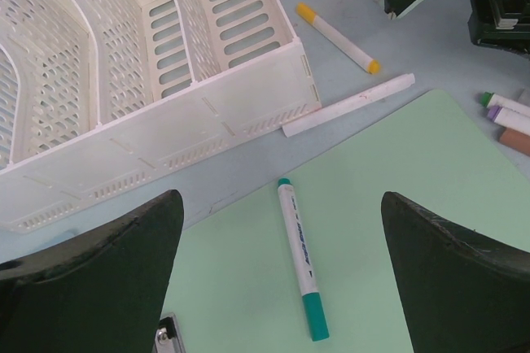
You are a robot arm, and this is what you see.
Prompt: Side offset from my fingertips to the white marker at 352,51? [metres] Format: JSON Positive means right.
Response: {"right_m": 0.067}

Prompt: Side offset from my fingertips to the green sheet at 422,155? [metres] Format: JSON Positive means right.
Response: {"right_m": 0.112}

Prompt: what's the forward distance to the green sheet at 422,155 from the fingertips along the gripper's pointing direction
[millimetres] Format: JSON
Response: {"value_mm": 96}

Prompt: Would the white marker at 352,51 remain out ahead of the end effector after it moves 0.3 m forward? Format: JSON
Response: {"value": false}

